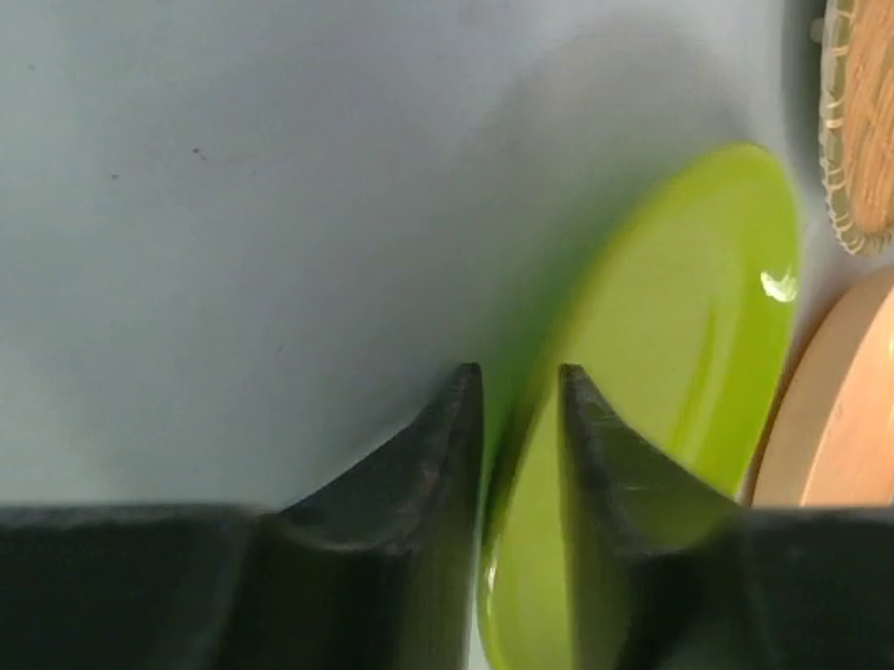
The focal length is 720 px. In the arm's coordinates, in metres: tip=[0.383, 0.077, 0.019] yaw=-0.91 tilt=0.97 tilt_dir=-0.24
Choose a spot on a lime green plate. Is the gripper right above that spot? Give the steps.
Lime green plate: pixel (675, 328)
Spot straight below the gripper: (488, 369)
Error right in the picture ≈ 0.072 m
Error up in the picture ≈ -0.012 m, ignoring height (the point only appears above the landing spot because of the viewpoint)
Picture right, in the arm's axes = (cos(yaw), sin(yaw)) = (cos(-0.91), sin(-0.91)) = (0.614, -0.790)
Picture up, in the arm's axes = (-sin(yaw), cos(yaw)) = (0.790, 0.614)
Move = error right × picture right + error up × picture up = 0.072 × (0.614, -0.790) + (-0.012) × (0.790, 0.614) = (0.035, -0.064) m
Goal = tip + move = (0.383, 0.077) + (0.035, -0.064) = (0.418, 0.013) m
Length of the move = √(0.035² + (-0.064)²) = 0.073 m
Lined up (within 0.02 m)? 0.073 ≥ 0.02, so no
